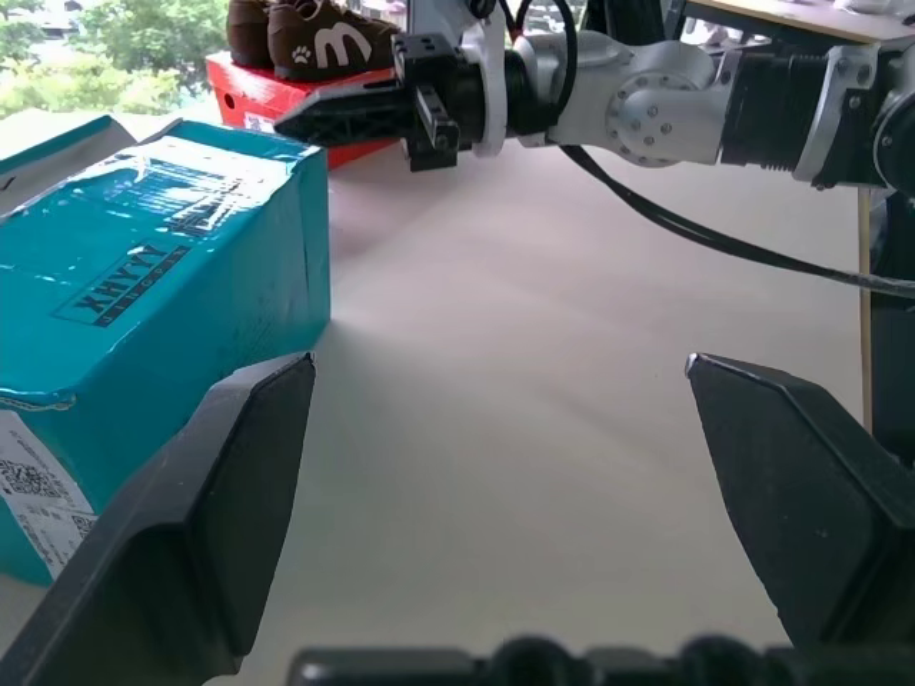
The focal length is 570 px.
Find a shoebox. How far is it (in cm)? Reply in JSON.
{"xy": [166, 270], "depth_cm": 19.3}
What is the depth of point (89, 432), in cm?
16.1
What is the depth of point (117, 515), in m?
0.06
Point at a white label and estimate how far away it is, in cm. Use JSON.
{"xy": [49, 506], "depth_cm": 17.8}
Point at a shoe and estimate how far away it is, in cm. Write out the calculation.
Location: (252, 39)
Edges: (228, 35), (266, 33)
Apparent size = sqrt((266 - 228)^2 + (35 - 33)^2) = 38 px
Physical size ≈ 3.1 cm
Distance = focal length * physical size / apparent size = 570 * 3.1 / 38 = 46.5 cm
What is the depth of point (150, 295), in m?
0.18
